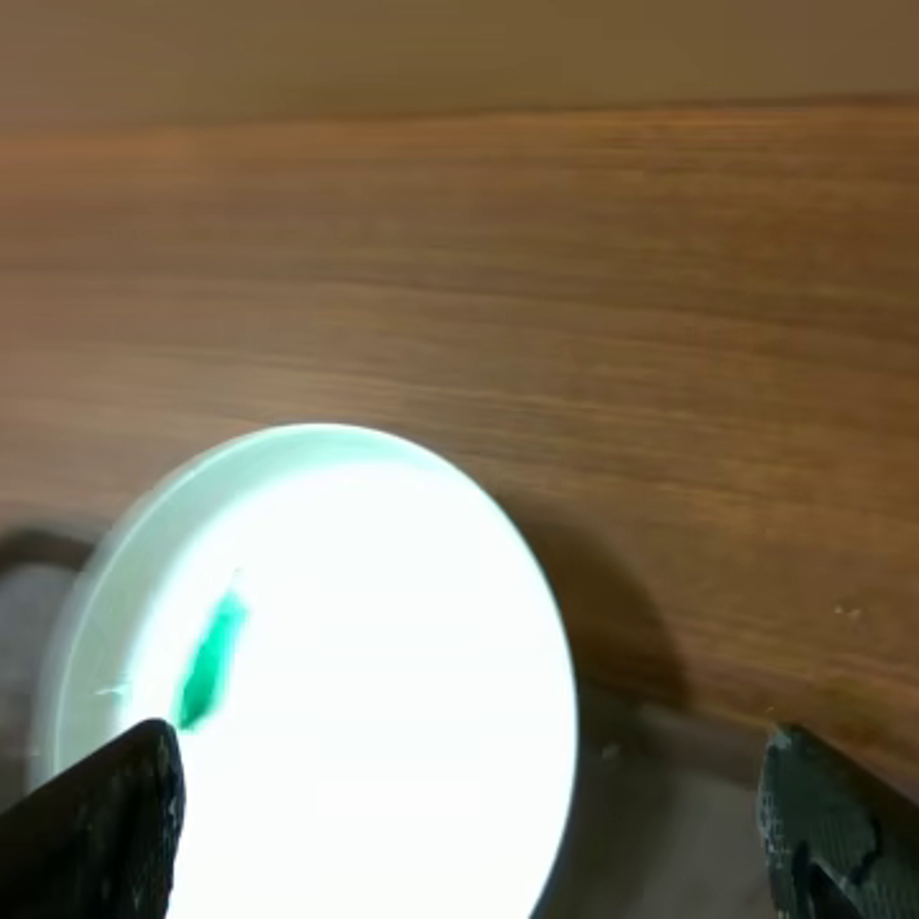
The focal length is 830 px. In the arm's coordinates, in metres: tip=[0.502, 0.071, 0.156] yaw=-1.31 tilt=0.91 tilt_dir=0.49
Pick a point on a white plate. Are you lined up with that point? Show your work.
White plate: at (340, 664)
Where the gripper would land if it went straight down: (635, 814)
Gap right in the image ≈ -0.092 m
Gap up in the image ≈ 0.046 m
Image right, in the arm's axes = (cos(yaw), sin(yaw)) = (cos(-1.31), sin(-1.31)) = (0.258, -0.966)
Image up, in the arm's axes = (-sin(yaw), cos(yaw)) = (0.966, 0.258)
Move = gap right · image right + gap up · image up = -0.092 · (0.258, -0.966) + 0.046 · (0.966, 0.258) = (0.021, 0.101) m
Goal = tip + move = (0.502, 0.071) + (0.021, 0.101) = (0.523, 0.172) m
Length of the move = √(0.021² + 0.101²) = 0.103 m
Lined up (within 0.02 m)? 0.103 ≥ 0.02, so no
